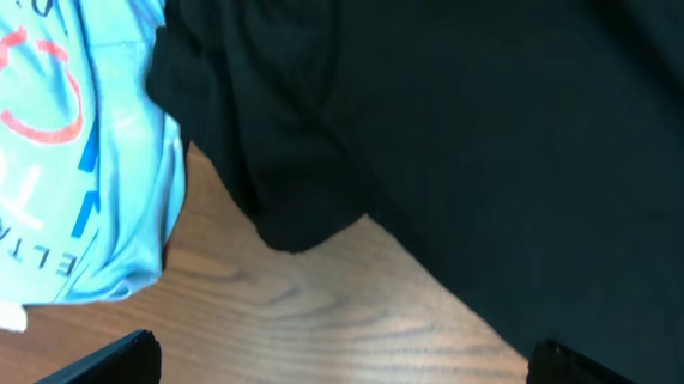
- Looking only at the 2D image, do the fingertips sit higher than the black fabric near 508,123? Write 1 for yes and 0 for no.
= 0
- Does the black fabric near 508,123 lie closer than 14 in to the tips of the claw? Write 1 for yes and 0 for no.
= 1
